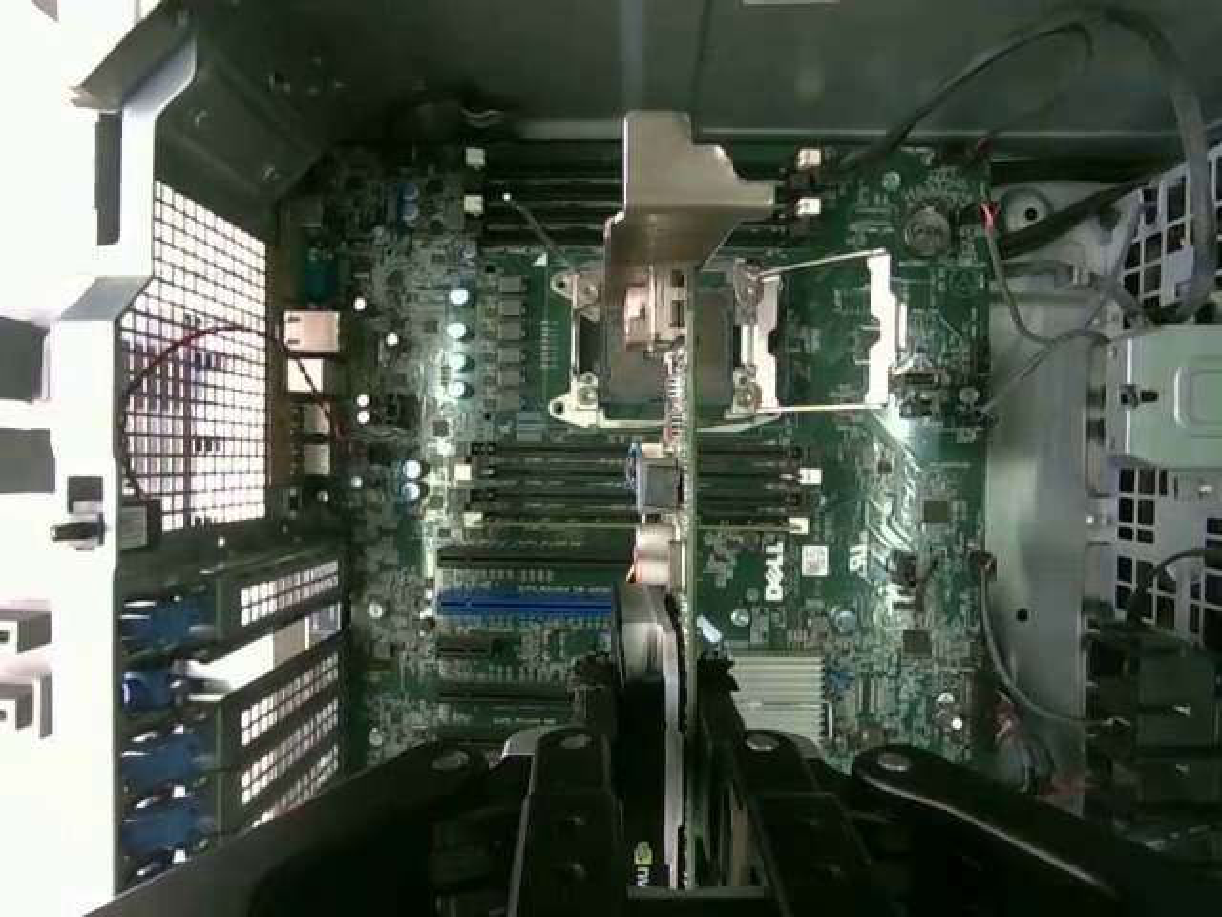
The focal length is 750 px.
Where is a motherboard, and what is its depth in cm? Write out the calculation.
Location: (503, 411)
Opposite edges: (343, 456), (981, 452)
Apparent size = √((981 - 343)² + (456 - 452)²) = 638 px
Real size ≈ 28.4 cm
Distance = focal length × real size / apparent size = 750 × 28.4 / 638 = 33.4 cm
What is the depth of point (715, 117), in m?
0.314
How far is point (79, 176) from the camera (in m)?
0.364
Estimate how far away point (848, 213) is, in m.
0.330
